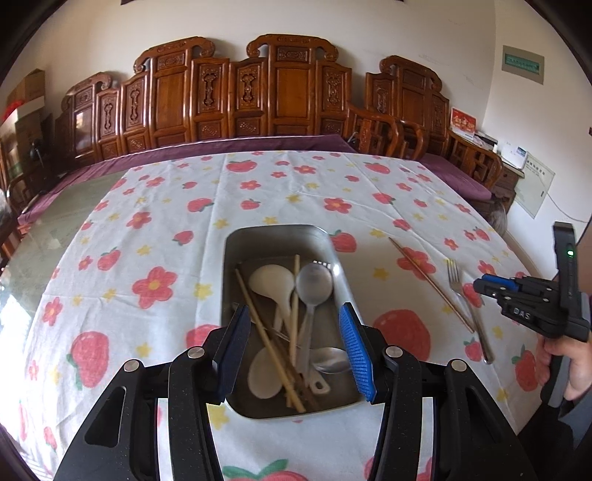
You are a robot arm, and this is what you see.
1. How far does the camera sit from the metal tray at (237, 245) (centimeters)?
about 27.2 cm
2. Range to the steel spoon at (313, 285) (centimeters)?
about 25.1 cm
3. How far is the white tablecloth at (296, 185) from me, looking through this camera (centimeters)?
about 47.1 cm
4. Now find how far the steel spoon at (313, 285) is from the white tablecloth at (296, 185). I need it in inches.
about 11.1 in
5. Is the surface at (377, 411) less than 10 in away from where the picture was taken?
yes
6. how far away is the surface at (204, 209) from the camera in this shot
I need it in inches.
about 15.4 in
